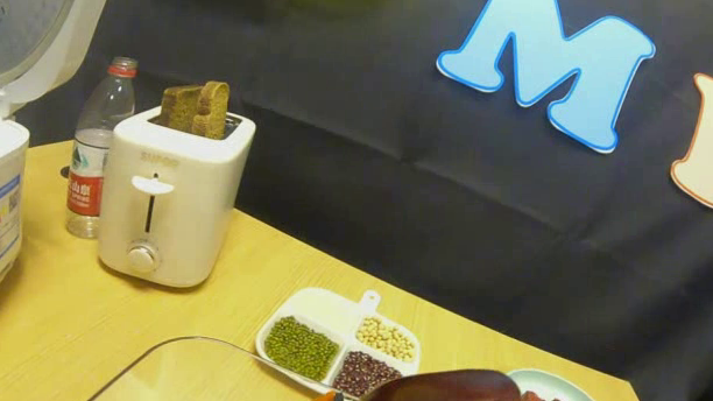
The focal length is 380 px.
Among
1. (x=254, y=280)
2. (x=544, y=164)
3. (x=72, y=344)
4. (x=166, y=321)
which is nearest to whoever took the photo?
(x=72, y=344)

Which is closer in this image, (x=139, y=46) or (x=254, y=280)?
(x=254, y=280)

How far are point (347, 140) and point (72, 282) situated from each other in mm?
435

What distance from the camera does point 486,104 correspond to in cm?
53.8

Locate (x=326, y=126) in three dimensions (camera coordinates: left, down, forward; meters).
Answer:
(0.046, -0.130, 0.570)

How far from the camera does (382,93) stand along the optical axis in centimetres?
55.1

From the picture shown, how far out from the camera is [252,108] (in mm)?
573

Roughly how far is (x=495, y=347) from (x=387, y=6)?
590 mm

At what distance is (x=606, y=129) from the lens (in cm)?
51.5

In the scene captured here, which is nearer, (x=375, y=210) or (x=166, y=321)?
(x=166, y=321)

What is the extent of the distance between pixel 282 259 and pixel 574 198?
1.523ft

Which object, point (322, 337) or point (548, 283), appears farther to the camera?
point (548, 283)

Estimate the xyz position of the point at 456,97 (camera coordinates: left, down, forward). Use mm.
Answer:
(-149, -181, 541)

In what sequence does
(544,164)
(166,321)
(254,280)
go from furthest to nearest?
(544,164)
(254,280)
(166,321)

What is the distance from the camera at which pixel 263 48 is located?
1.802ft

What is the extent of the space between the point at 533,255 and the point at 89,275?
614 mm

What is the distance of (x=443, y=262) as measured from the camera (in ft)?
1.937

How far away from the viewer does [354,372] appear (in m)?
0.301

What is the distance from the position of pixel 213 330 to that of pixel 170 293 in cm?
6.5

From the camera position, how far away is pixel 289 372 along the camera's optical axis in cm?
27.0

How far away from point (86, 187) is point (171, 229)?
0.369ft

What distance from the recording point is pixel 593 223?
538mm

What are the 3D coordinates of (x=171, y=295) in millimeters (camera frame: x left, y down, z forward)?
(178, 99, 319)
